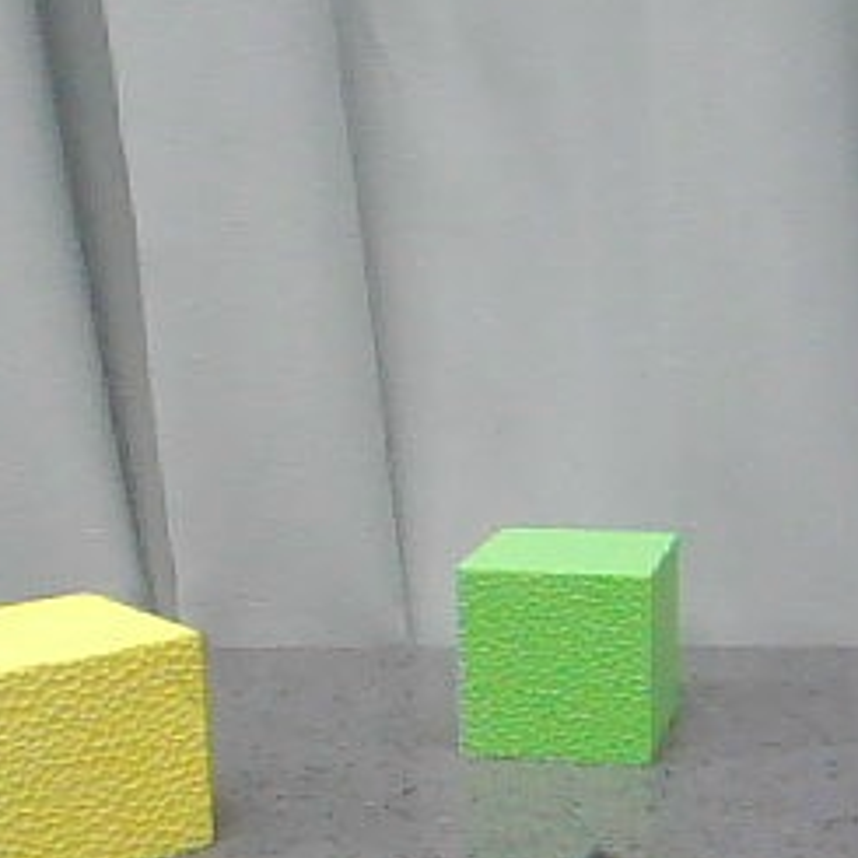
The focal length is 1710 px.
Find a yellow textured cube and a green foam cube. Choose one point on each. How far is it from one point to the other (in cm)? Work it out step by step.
Yellow textured cube: at (47, 723), depth: about 42.6 cm
Green foam cube: at (569, 614), depth: about 51.5 cm
Difference in the image plane: about 13.2 cm
Depth difference = 51.5 - 42.6 = 8.9 cm
Distance = sqrt(difference in the image plane^2 + depth difference^2) = sqrt(13.2^2 + 8.9^2) = 15.9 cm
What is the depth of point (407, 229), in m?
0.64
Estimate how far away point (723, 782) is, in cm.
51.1
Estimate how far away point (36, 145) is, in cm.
61.1
